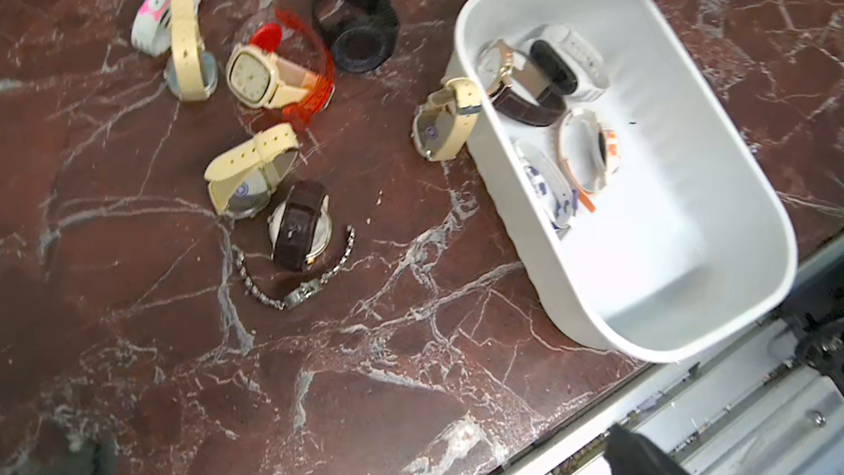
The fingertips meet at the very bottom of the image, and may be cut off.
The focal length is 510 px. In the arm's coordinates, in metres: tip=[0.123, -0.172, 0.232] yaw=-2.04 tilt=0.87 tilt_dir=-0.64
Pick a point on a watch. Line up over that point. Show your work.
Watch: pixel (443, 139)
Where the gripper would land: (285, 410)
Error right in the picture ≈ 0.095 m
Error up in the picture ≈ 0.153 m
Picture right, in the arm's axes = (cos(yaw), sin(yaw)) = (cos(-2.04), sin(-2.04)) = (-0.452, -0.892)
Picture up, in the arm's axes = (-sin(yaw), cos(yaw)) = (0.892, -0.452)
Move = error right × picture right + error up × picture up = 0.095 × (-0.452, -0.892) + 0.153 × (0.892, -0.452) = (0.094, -0.154) m
New position = tip + move = (0.123, -0.172) + (0.094, -0.154) = (0.217, -0.326) m
Distance to move = √(0.094² + (-0.154)²) = 0.180 m
Lined up already (within 0.02 m)? 0.180 ≥ 0.02, so no
